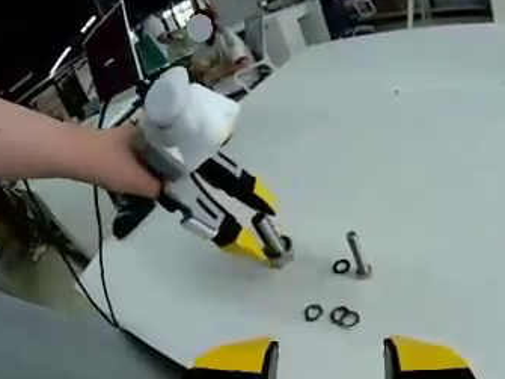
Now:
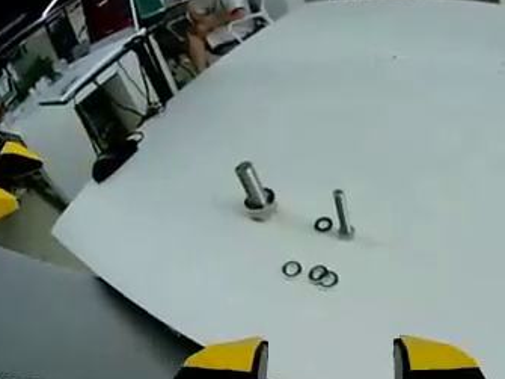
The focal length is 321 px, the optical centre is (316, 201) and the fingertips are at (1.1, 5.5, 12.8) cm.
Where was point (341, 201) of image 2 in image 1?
[355, 243]
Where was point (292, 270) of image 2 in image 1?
[313, 313]
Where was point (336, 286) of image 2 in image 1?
[358, 324]
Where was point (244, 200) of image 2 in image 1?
[262, 249]
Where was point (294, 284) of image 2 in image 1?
[317, 327]
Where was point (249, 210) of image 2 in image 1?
[267, 259]
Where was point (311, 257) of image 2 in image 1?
[331, 299]
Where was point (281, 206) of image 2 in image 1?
[298, 252]
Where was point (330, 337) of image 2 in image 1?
[354, 374]
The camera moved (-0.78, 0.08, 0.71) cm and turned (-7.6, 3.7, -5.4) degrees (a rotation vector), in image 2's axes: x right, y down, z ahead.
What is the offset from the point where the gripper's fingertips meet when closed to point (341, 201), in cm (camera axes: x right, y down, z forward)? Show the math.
Match in image 1: (355, 243)
Lens distortion: small
Without the rotation = (355, 243) rotated by (7.6, -3.7, 5.4) degrees = (332, 203)
Disparity in x = 332 - 341 = -9 px, too small to triangulate
Depth by eye ~ 28.1 cm
Right of the camera = (x - centre x) * depth / focal length = (341 - 316) * 28.1 / 321 = 2.2 cm
Down from the camera = (y - centre y) * depth / focal length = (201 - 201) * 28.1 / 321 = 0.0 cm
Offset = (right, down, depth) - fingertips = (2.2, 0.0, 28.1) - (1.1, 5.5, 12.8) = (1.1, -5.5, 15.3) cm
Between the fingers? no
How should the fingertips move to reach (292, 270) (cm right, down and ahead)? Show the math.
Match in image 1: (313, 313)
Lens distortion: small
Without the rotation = (313, 313) rotated by (7.6, -3.7, 5.4) degrees = (284, 266)
Disparity in x = 284 - 292 = -8 px, too small to triangulate
Depth by eye ~ 30.3 cm
Right of the camera ~ -2.3 cm
Down from the camera ~ 6.7 cm
Offset = (right, down, depth) - fingertips = (-2.3, 6.7, 30.3) - (1.1, 5.5, 12.8) = (-3.4, 1.2, 17.5) cm
Between the fingers? no
